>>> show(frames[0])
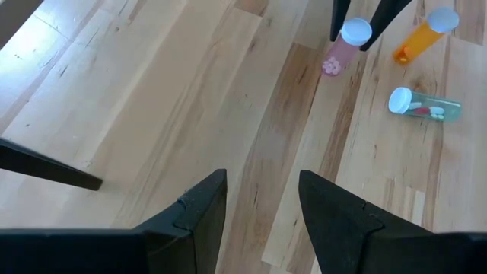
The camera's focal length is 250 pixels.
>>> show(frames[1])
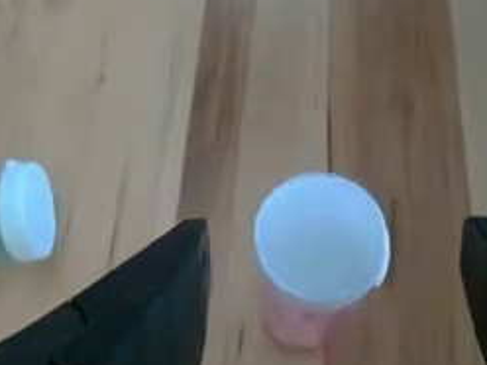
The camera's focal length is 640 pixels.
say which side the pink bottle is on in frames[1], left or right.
Right
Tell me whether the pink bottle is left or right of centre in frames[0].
Right
